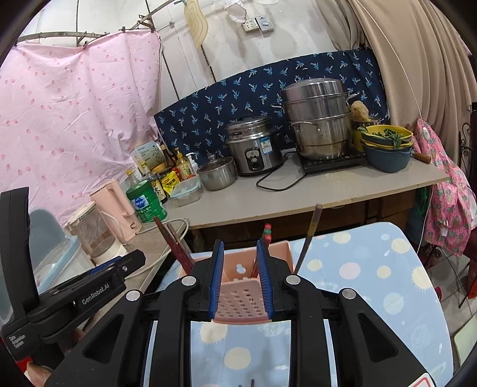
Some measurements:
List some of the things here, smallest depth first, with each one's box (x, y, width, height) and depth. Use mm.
wooden chopstick: [293, 204, 30, 70]; 181 mm
pink plastic utensil holder: [214, 241, 79, 83]; 270 mm
yellow plastic basket: [361, 125, 52, 21]; 514 mm
stainless steel steamer pot: [290, 113, 60, 47]; 615 mm
green plastic container: [126, 180, 42, 43]; 694 mm
silver rice cooker: [226, 117, 57, 59]; 783 mm
clear plastic food container: [170, 176, 32, 30]; 797 mm
small pot with lid: [197, 154, 40, 37]; 831 mm

